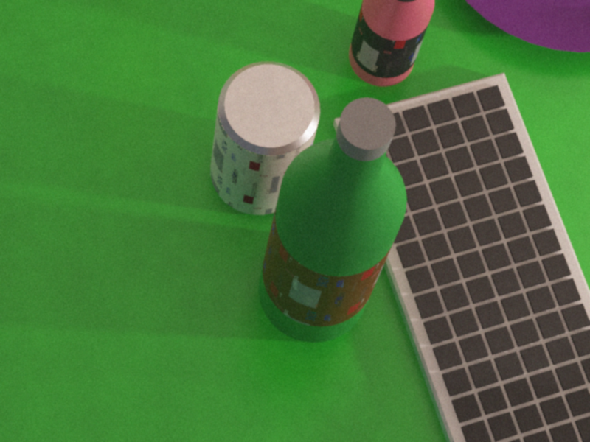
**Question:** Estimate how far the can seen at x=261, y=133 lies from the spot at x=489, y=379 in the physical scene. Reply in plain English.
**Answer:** approx 0.23 m

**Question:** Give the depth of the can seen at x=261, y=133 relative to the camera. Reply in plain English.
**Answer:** It's roughly 1.14 m from the lens.

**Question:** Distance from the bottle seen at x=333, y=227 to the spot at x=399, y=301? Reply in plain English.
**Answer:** About 0.21 m, straight-line.

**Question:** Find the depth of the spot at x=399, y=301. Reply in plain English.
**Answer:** The spot at x=399, y=301 sits about 1.23 m away.

